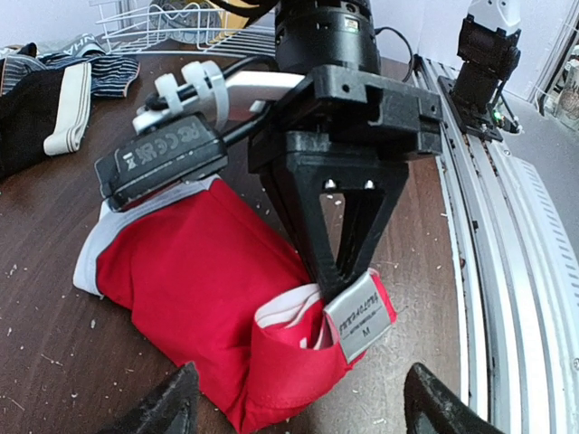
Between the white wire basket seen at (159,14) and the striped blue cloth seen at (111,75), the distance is 0.11 m.
